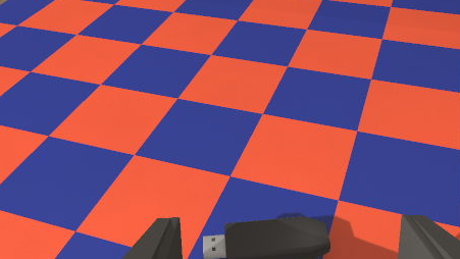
Pixel (151, 104) sits on which side of the fingers, left or right?
left

How far ahead along the tool axis is the plug located at (268, 242) from the TCP?
0.9 cm

Would pixel (151, 104) remain out ahead of the end effector after it moves 19 cm forward?
nope

Operator check: pixel (405, 154) left or right of TCP?
right

